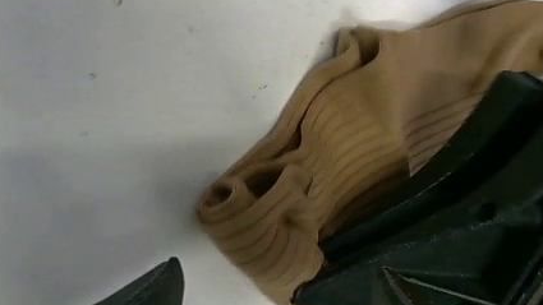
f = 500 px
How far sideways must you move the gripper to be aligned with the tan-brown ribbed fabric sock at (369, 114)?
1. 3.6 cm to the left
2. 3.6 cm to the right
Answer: 2. 3.6 cm to the right
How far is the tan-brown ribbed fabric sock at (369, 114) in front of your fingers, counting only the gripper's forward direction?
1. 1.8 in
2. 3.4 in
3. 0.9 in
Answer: 2. 3.4 in
